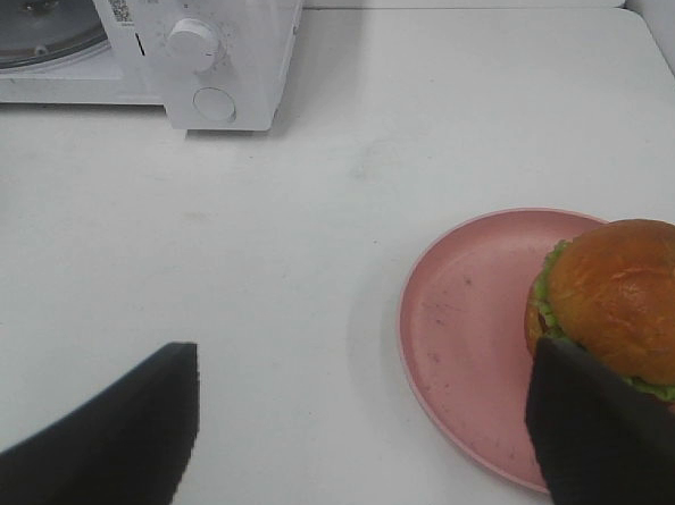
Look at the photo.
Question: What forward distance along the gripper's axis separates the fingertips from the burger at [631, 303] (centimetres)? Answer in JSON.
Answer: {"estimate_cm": 16.3}

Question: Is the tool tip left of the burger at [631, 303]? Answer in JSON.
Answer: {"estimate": true}

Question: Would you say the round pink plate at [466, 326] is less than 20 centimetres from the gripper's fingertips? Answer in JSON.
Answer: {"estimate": false}

